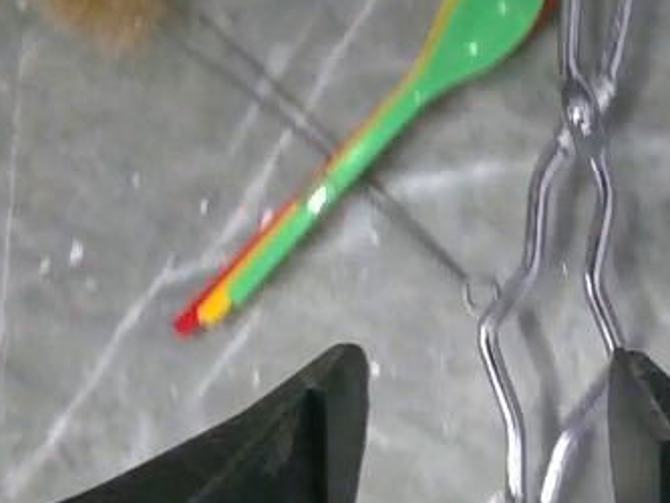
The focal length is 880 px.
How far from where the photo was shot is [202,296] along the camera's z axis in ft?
0.824

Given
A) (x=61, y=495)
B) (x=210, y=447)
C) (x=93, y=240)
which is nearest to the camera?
(x=210, y=447)

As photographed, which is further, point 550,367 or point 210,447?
point 550,367

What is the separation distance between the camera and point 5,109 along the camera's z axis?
11.04 inches

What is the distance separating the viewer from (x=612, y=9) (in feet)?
0.615

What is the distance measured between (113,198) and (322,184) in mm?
75

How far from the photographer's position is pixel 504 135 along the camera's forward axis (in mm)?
206

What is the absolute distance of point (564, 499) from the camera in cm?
21.6

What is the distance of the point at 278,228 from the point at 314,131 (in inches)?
1.04

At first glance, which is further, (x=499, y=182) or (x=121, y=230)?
(x=121, y=230)

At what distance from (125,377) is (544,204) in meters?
0.142

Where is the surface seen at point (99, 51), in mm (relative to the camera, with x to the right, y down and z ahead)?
(-63, -55, 259)

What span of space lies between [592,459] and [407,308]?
61 millimetres

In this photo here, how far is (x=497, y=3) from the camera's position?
0.192m

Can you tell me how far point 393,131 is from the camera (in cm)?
20.9

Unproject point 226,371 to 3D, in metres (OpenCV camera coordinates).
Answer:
(-0.029, 0.034, 0.260)

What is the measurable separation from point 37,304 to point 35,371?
22 mm

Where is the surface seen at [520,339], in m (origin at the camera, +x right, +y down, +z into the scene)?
(0.046, 0.022, 0.214)

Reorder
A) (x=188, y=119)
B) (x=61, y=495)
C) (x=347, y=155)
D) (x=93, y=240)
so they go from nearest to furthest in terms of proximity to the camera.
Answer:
(x=347, y=155) → (x=188, y=119) → (x=93, y=240) → (x=61, y=495)

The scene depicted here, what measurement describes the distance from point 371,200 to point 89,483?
0.458 ft

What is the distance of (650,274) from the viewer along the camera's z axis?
19.4 cm

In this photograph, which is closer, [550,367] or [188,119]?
[550,367]

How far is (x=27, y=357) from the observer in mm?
297
